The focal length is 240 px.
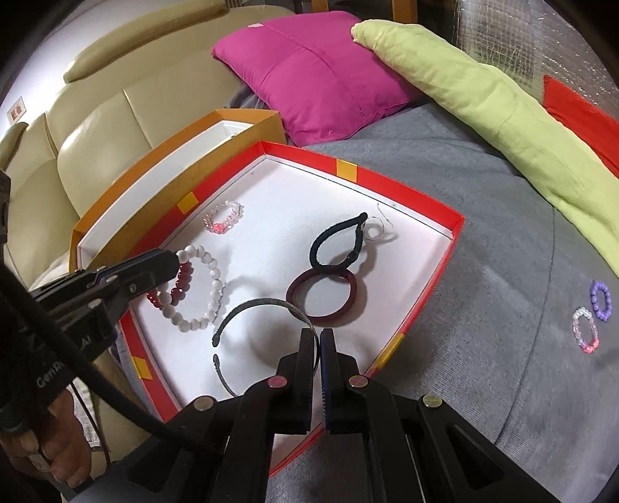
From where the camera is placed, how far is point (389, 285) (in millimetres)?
173

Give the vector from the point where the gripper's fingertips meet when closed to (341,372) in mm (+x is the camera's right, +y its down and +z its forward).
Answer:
(10, 3, -42)

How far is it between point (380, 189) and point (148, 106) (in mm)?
490

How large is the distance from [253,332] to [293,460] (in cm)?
9.9

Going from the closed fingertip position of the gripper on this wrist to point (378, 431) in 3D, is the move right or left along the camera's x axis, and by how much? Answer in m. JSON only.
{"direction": "right", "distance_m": 0.017}

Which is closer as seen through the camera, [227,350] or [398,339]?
[398,339]

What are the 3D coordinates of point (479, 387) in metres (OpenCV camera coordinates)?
(0.118, 0.082, 0.125)

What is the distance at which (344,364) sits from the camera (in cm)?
9.4

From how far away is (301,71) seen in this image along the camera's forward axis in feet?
0.888

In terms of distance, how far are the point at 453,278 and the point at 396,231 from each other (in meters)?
0.064

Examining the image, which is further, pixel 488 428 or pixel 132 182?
pixel 132 182

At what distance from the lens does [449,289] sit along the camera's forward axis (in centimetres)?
16.8

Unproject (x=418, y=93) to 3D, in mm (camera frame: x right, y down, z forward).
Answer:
(188, -322, 308)

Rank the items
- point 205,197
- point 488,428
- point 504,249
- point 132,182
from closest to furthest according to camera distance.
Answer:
point 488,428 < point 504,249 < point 205,197 < point 132,182

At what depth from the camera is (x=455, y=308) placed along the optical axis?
0.524ft

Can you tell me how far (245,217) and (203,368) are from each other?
0.508ft

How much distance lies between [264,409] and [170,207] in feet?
0.848

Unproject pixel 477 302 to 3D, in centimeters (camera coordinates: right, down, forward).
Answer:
(13.3, 2.4, 16.0)

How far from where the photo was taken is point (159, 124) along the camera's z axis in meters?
0.333

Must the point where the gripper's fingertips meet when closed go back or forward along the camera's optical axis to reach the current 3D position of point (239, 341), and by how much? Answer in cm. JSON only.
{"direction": "forward", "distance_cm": 3.9}

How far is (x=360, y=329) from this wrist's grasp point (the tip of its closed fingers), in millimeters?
43

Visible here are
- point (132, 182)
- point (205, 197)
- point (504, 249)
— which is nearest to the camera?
point (504, 249)

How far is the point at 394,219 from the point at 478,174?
0.174 m

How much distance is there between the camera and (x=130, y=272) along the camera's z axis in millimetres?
103

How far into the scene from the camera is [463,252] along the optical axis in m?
0.185

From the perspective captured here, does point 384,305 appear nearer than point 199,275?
Yes

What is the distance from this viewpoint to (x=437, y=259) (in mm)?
176
